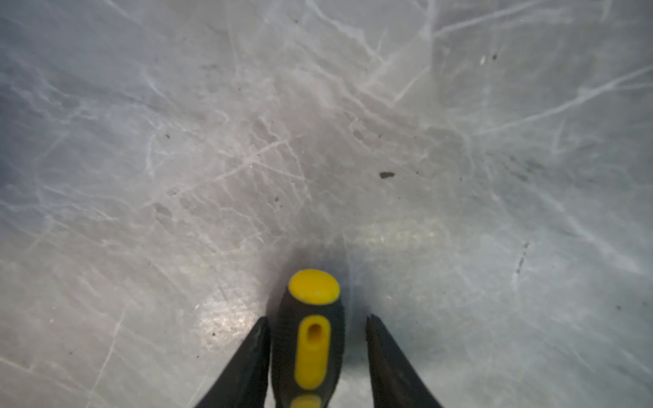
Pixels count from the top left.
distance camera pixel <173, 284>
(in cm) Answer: 9.5
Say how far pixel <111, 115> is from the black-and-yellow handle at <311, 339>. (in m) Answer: 0.108
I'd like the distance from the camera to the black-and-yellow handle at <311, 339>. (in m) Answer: 0.076
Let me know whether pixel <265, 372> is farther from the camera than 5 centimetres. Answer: yes
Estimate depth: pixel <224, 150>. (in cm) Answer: 9.0
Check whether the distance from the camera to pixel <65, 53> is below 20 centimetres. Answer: yes
